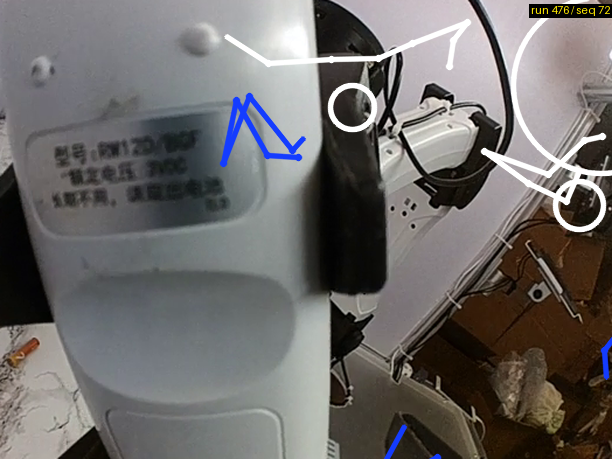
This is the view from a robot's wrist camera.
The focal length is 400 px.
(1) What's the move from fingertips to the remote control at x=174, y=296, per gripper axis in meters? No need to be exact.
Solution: The remote control at x=174, y=296 is 0.01 metres to the left, 0.06 metres up and 0.02 metres back.
